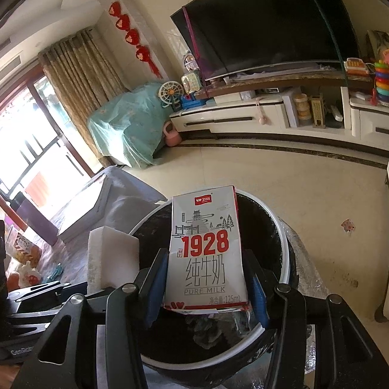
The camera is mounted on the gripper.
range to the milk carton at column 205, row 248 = 0.110 m.
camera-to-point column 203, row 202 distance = 0.131 m.
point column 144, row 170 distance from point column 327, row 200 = 1.463 m.
